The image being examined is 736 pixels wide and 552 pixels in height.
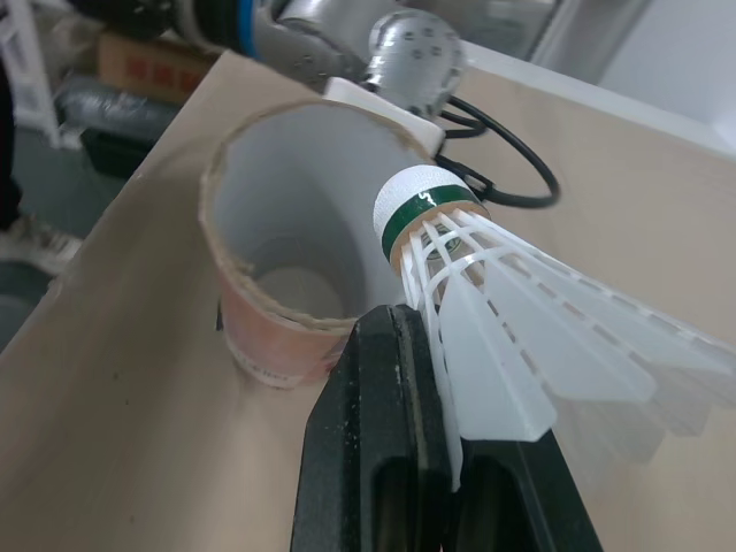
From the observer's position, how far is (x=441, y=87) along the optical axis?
0.25 m

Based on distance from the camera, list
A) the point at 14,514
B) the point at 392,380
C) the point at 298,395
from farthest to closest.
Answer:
the point at 298,395 → the point at 14,514 → the point at 392,380

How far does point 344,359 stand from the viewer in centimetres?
7.1

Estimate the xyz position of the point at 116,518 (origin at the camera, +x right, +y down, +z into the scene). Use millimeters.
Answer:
(-100, 93, 174)

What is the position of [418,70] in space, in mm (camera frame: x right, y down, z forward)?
(26, -117, 248)

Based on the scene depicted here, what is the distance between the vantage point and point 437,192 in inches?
3.67

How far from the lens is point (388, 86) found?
24.3 centimetres

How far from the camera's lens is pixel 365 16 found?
25.5cm

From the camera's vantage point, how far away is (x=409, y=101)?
24.4cm

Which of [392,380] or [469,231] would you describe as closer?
[392,380]

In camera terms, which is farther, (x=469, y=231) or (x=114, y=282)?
(x=114, y=282)

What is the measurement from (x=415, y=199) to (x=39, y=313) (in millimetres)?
219

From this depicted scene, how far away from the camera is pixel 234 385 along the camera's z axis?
0.22 m

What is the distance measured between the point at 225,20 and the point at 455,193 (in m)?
0.24

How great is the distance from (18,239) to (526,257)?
1.27 m

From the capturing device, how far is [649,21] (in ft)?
3.04

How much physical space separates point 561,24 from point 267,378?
50.64 inches

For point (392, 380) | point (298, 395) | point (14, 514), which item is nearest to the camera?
point (392, 380)

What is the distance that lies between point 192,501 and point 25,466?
0.07 m

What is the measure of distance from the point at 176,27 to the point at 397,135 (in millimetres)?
210

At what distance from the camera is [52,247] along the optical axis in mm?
1040

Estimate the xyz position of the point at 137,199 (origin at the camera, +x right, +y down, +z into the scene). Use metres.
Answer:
(-0.152, -0.052, 0.288)
